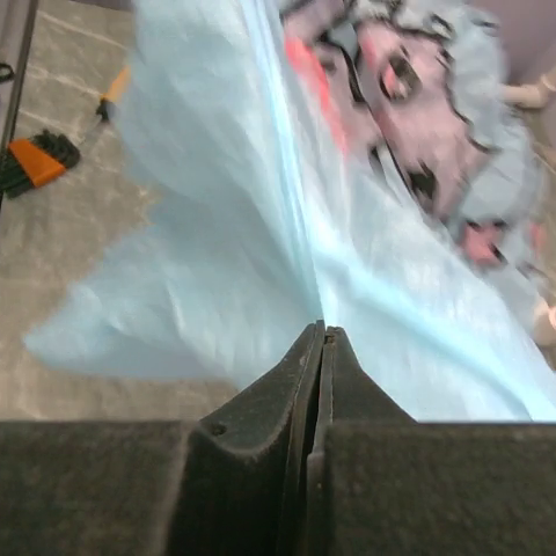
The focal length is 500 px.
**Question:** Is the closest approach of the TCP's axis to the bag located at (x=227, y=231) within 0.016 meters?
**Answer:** No

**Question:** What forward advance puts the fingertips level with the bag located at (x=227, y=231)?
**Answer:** 4.6 centimeters in the pointing direction.

